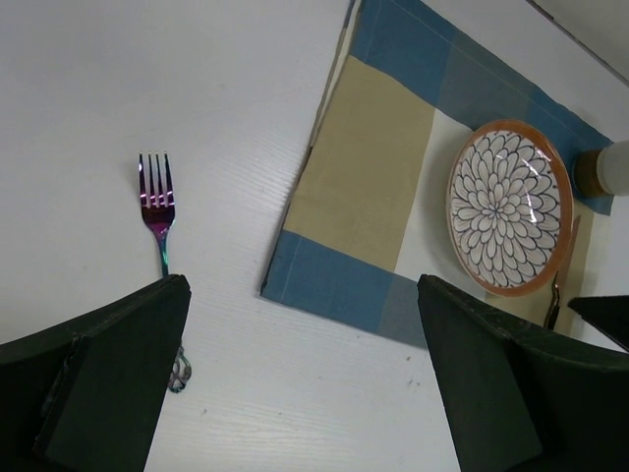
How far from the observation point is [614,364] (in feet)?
0.20

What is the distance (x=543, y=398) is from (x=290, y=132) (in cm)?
33.6

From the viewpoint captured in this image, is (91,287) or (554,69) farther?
(554,69)

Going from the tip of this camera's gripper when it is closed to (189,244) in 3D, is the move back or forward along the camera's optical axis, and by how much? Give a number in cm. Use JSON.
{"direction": "forward", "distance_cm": 18.4}

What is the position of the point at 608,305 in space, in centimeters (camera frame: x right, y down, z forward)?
(32.7, 7.1, 42.7)

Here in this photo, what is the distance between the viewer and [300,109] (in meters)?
0.38

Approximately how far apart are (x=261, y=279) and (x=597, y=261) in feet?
1.64

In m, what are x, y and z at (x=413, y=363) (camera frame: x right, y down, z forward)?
(0.107, 0.135, 0.427)

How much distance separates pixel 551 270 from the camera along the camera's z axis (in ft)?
1.54

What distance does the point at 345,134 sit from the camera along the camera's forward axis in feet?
1.28

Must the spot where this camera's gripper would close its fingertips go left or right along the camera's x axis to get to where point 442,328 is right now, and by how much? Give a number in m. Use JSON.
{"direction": "right", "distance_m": 0.047}

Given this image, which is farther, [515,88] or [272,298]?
[515,88]

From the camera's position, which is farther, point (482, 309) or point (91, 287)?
point (91, 287)

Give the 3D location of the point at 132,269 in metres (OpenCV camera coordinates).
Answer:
(-0.153, 0.023, 0.316)

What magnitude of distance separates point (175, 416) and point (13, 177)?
22.9 cm

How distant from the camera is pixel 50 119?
0.29 metres

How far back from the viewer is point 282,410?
366 mm

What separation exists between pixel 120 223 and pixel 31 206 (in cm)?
6.2

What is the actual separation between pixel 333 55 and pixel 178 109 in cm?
16.7

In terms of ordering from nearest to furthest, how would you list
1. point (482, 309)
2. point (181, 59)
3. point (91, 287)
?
point (482, 309), point (91, 287), point (181, 59)

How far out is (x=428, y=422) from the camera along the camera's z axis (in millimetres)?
435

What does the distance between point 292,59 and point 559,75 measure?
1.300 ft

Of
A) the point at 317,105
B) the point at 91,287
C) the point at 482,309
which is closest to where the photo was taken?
the point at 482,309

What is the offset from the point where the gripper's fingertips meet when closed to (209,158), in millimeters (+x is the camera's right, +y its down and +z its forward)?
(-89, -90, 191)

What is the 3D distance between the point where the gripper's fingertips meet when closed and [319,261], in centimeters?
22.7

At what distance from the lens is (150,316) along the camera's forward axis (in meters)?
0.12

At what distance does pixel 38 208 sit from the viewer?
290mm
